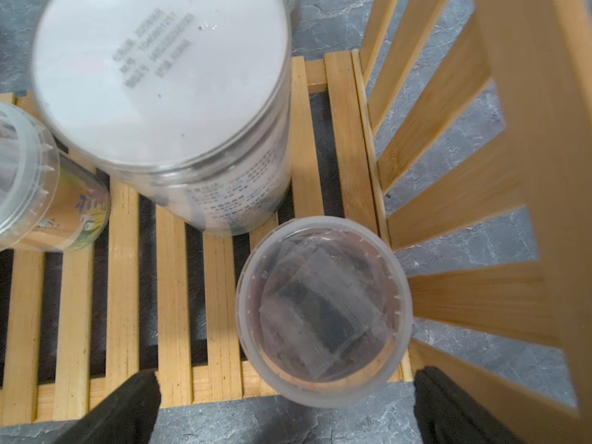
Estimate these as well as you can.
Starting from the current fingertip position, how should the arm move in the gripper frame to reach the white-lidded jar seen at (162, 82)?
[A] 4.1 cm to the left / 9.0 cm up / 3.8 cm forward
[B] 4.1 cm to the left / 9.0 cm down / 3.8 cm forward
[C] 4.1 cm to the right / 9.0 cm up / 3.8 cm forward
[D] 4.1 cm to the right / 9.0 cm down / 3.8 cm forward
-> [A]
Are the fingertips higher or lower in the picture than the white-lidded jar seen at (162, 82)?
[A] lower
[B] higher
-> [A]
